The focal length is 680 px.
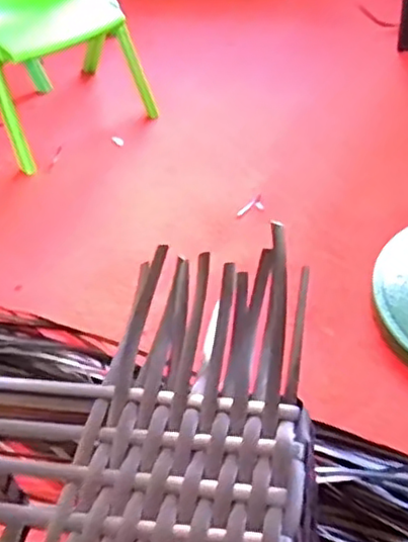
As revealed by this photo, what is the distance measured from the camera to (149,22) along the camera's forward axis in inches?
76.42

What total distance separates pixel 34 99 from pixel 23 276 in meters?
0.570

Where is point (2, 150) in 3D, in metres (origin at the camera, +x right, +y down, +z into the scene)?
(-0.452, -0.273, 1.518)

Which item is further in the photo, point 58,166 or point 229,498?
point 58,166

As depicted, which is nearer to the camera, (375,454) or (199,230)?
(375,454)

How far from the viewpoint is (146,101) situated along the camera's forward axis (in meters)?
1.563

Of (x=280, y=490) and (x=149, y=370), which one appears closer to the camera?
(x=280, y=490)

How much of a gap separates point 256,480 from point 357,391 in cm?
67.9

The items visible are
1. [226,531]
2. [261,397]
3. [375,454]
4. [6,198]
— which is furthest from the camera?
[6,198]

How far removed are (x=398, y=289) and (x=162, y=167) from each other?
1.850ft

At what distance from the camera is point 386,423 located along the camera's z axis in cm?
96.5

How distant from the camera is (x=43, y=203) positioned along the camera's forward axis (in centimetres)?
143.2

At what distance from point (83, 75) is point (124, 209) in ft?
1.810

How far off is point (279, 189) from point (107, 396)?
1003mm

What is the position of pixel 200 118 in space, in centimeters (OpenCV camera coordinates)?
(-0.7, -34.3, 150.4)

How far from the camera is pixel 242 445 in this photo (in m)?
0.369

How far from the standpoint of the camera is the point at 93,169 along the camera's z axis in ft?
4.884

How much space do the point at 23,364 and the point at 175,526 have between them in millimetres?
758

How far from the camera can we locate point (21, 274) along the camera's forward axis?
127.3 centimetres

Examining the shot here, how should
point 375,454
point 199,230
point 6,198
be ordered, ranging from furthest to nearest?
1. point 6,198
2. point 199,230
3. point 375,454

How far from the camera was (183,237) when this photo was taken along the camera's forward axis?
4.149ft

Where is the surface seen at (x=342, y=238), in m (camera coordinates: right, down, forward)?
(0.263, -0.063, 1.275)

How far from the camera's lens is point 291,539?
0.333m
